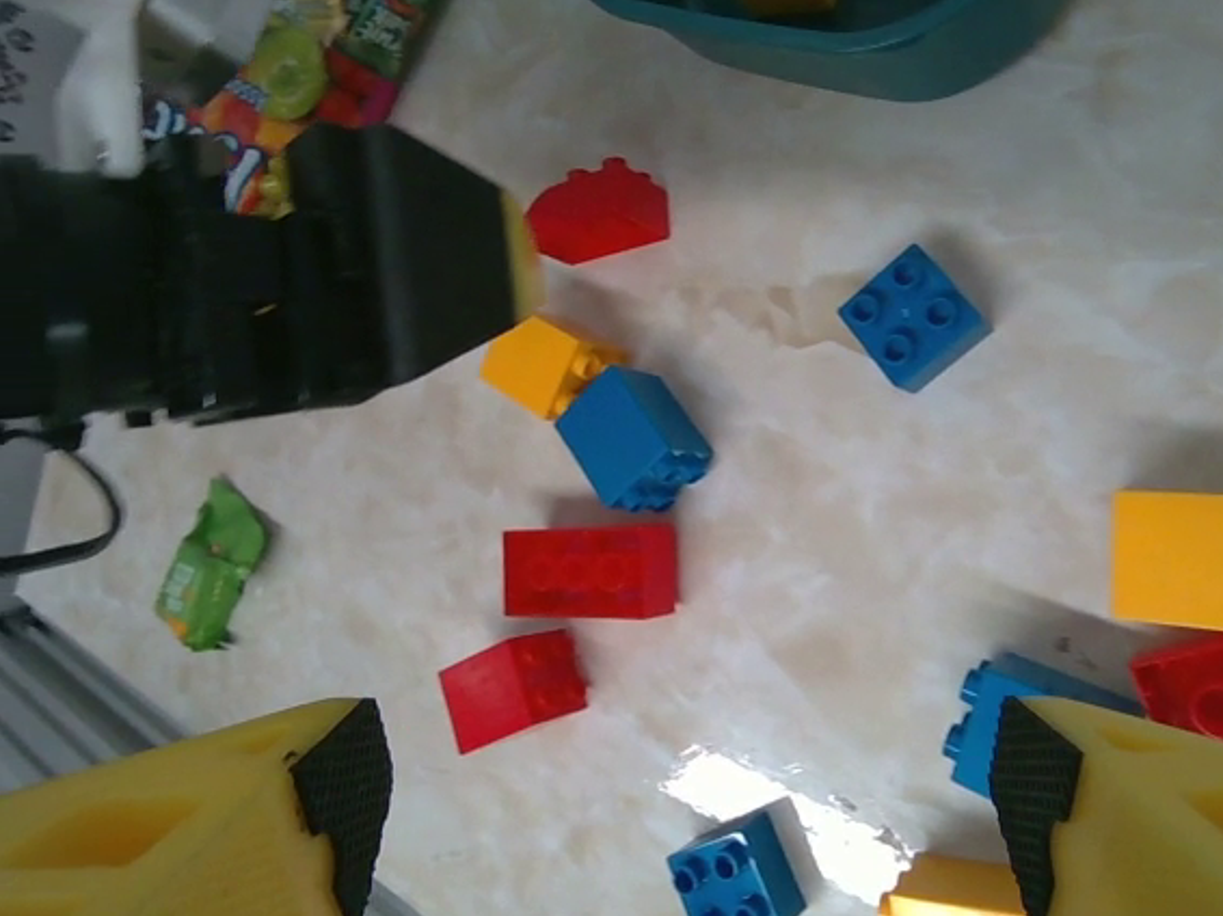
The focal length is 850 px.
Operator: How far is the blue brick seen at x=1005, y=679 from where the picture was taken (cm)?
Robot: 21.8 cm
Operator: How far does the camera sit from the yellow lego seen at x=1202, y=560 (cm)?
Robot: 19.8 cm
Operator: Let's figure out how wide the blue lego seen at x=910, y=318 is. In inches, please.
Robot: 1.2 in
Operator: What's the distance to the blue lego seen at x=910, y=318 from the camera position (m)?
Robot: 0.251 m
